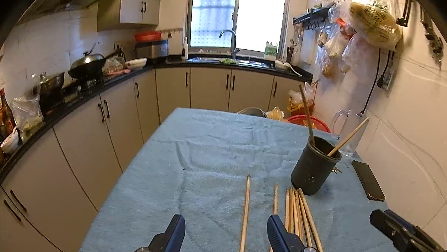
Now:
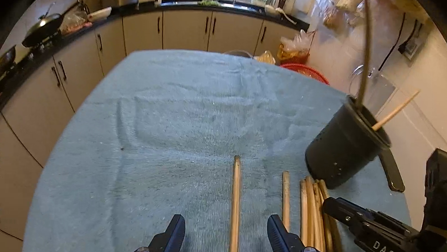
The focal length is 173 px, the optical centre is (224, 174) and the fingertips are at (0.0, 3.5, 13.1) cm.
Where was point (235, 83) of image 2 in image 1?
[249, 136]
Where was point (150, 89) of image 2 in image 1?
[196, 137]
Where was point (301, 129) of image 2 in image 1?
[291, 162]
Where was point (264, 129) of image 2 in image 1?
[266, 163]
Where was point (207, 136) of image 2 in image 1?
[232, 166]
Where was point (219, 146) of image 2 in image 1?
[239, 171]
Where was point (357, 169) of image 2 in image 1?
[322, 181]
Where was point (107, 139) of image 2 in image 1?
[172, 163]
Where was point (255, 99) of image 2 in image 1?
[261, 146]
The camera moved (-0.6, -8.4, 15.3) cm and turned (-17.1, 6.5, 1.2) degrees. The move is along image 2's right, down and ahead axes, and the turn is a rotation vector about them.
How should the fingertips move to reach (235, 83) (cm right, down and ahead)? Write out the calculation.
Same point in image 1: (249, 136)
Lens distortion: too large to triangulate
Depth by eye ≈ 28.8 cm
Right of the camera ≈ 2.0 cm
Down from the camera ≈ -16.7 cm
Offset = (right, down, depth) − fingertips = (2.0, -16.7, 28.8) − (0.0, 3.5, 13.1) = (2.0, -20.2, 15.7) cm
Would the fingertips close on that exact spot? no
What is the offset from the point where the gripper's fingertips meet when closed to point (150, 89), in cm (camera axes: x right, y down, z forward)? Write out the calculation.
Same point in image 1: (196, 137)
Lens distortion: too large to triangulate
Depth by eye ≈ 24.5 cm
Right of the camera ≈ -12.4 cm
Down from the camera ≈ -14.2 cm
Offset = (right, down, depth) − fingertips = (-12.4, -14.2, 24.5) − (0.0, 3.5, 13.1) = (-12.4, -17.7, 11.4) cm
Would the fingertips close on that exact spot? no
